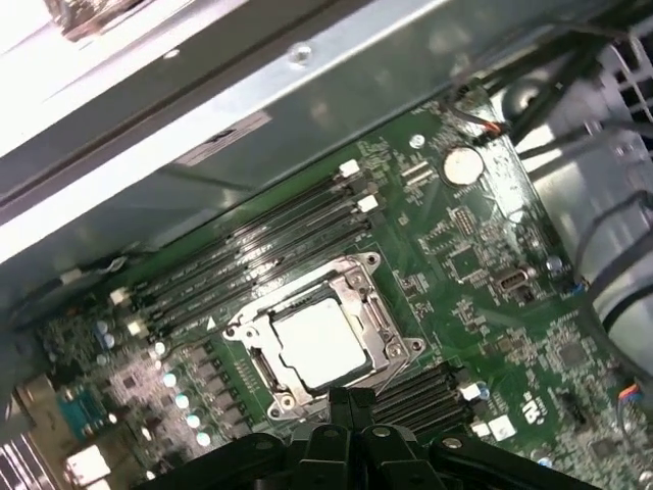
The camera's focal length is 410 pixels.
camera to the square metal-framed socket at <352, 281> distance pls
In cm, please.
22.8 cm
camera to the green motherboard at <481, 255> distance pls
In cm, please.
22.7 cm
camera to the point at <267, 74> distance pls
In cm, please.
8.0 cm
